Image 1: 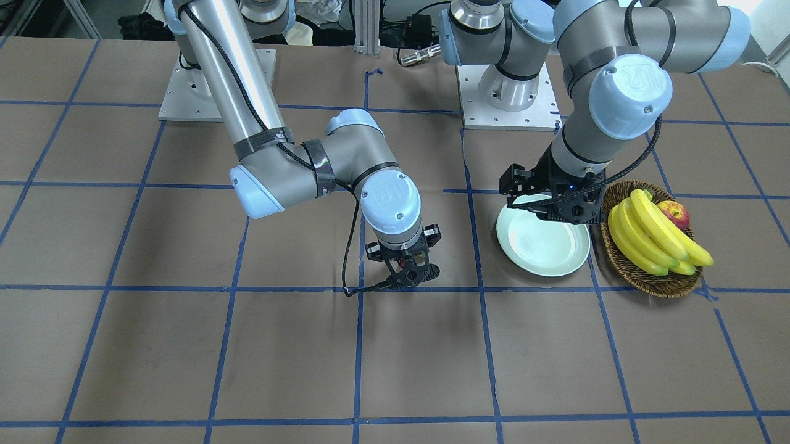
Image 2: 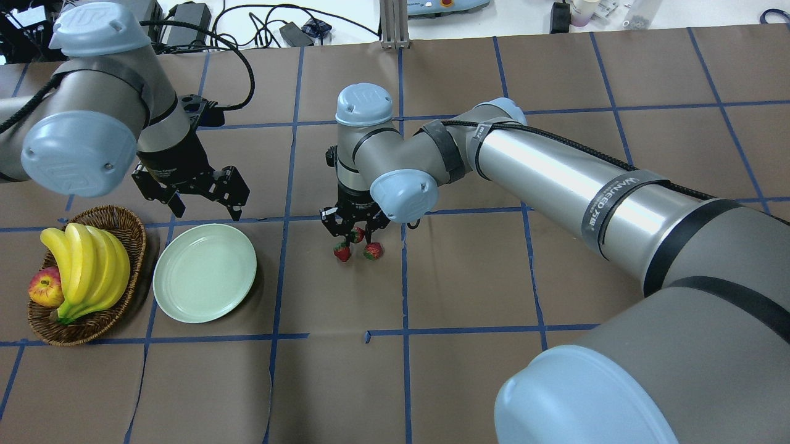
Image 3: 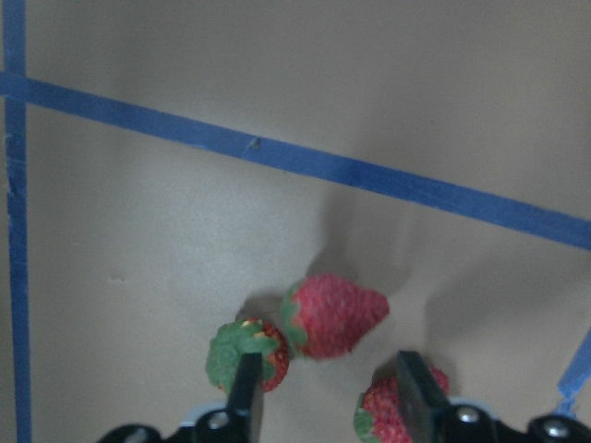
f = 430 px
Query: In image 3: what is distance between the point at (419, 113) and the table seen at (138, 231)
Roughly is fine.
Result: 5 inches
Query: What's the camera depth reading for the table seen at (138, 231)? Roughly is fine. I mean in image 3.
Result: 7 inches
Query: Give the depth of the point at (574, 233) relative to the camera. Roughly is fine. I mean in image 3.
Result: 6 inches
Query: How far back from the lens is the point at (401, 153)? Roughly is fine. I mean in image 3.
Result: 6 inches
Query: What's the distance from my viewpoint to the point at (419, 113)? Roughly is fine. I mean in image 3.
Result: 6 inches
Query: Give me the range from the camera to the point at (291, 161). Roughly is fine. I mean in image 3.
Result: 6 inches
